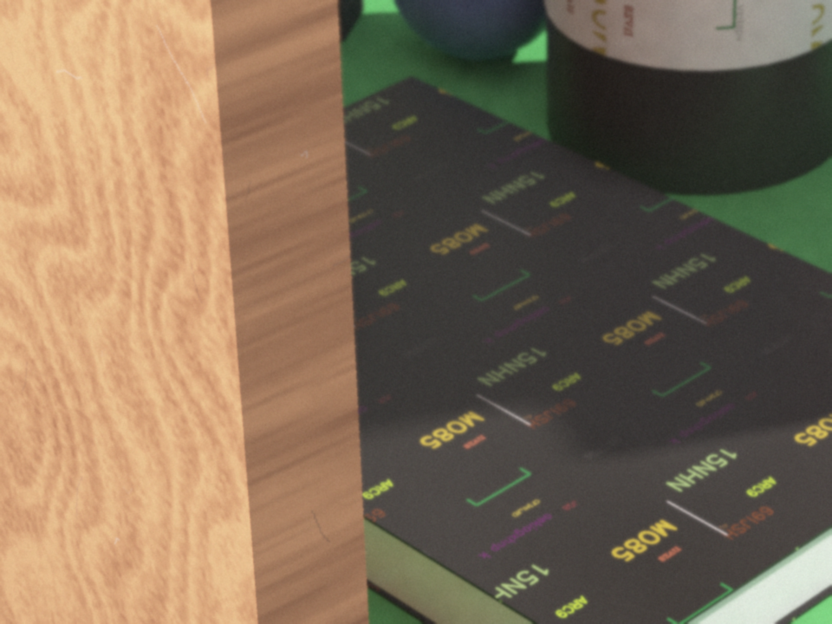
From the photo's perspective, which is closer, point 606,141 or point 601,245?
point 601,245

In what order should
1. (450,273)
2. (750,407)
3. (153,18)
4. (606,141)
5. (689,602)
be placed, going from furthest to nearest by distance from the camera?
(606,141) → (450,273) → (750,407) → (689,602) → (153,18)

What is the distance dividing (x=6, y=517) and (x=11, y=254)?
0.197 feet

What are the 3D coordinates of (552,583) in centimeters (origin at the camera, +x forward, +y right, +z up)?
(63.5, 3.0, -6.0)

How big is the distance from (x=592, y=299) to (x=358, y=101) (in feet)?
0.41

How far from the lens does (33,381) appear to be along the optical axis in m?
0.46

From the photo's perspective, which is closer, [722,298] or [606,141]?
[722,298]

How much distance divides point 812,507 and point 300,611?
248 millimetres

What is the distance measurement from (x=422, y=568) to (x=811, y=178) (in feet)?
0.74

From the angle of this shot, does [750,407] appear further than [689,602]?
Yes

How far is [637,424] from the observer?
686 millimetres

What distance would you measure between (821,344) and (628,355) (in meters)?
0.05

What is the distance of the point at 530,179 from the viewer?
786mm

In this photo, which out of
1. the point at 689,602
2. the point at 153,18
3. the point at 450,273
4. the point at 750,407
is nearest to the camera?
the point at 153,18

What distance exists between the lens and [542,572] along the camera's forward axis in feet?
2.10

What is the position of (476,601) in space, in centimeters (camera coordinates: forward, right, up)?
(64.1, 1.3, -6.4)

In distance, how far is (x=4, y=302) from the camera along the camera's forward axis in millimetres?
459

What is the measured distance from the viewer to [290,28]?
383 millimetres

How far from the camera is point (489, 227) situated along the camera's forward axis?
76.5cm

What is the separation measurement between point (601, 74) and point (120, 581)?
0.38m

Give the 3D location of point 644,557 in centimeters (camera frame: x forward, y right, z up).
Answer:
(64.2, 5.1, -5.4)

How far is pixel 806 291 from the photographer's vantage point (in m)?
0.73

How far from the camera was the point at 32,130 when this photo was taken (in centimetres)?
42.8
